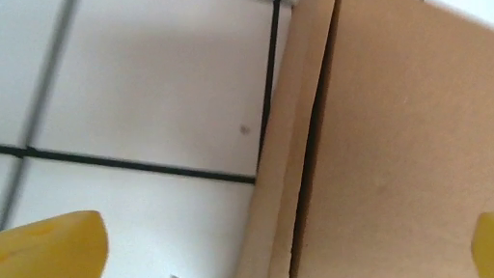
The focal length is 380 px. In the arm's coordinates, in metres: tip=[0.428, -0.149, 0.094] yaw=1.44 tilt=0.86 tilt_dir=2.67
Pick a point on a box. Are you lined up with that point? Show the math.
Box: pixel (440, 149)
Where the gripper would land if lowered vertically: (218, 228)
Gap right in the image ≈ 0.084 m
Gap up in the image ≈ 0.032 m
Image right, in the arm's axes = (cos(yaw), sin(yaw)) = (cos(1.44), sin(1.44)) = (0.130, 0.991)
Image up, in the arm's axes = (-sin(yaw), cos(yaw)) = (-0.991, 0.130)
Move = gap right × image right + gap up × image up = 0.084 × (0.130, 0.991) + 0.032 × (-0.991, 0.130) = (-0.021, 0.087) m
New position = tip + move = (0.428, -0.149) + (-0.021, 0.087) = (0.407, -0.062) m
Length of the move = √((-0.021)² + 0.087²) = 0.089 m
Lined up (within 0.02 m)? 0.089 ≥ 0.02, so no
